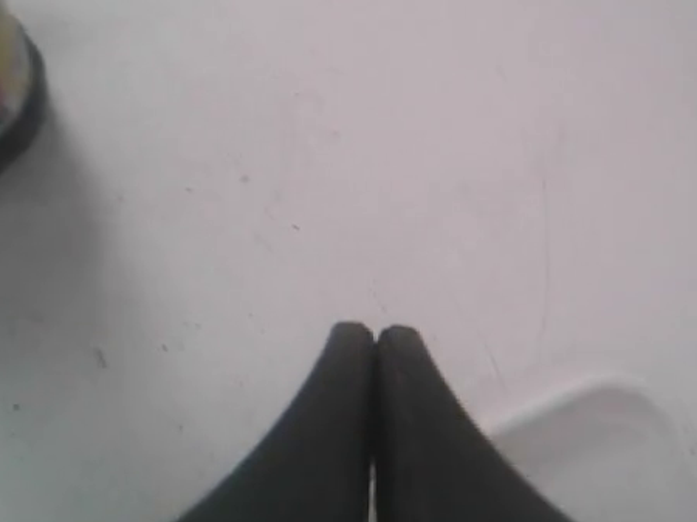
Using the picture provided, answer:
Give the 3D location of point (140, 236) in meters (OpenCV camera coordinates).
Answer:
(-0.071, -0.009, 0.265)

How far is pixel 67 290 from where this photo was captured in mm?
258

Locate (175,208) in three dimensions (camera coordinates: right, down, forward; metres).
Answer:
(-0.060, -0.019, 0.269)

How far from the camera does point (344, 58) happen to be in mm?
291

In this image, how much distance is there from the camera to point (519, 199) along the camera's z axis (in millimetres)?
293

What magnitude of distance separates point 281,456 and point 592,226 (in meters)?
0.239

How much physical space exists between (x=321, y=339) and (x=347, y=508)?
195mm

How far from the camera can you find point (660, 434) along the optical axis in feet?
0.927

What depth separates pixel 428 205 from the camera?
286mm

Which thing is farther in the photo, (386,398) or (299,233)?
(299,233)

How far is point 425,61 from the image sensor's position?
297 mm

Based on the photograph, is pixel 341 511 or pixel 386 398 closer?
pixel 341 511

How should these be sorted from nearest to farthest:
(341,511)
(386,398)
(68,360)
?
(341,511) < (386,398) < (68,360)

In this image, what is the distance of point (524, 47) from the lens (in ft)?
1.007

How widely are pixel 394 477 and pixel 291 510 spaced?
0.71 inches

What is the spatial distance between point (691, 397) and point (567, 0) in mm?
167

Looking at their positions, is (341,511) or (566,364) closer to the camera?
(341,511)

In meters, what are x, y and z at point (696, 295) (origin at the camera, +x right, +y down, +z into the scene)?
(0.135, 0.013, 0.297)

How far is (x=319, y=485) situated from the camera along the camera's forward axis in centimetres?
7.7

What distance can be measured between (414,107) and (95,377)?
0.487ft

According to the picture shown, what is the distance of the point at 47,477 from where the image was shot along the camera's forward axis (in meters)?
0.247

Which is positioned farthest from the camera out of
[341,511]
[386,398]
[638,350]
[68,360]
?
[638,350]

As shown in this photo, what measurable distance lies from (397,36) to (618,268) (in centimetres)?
12.6
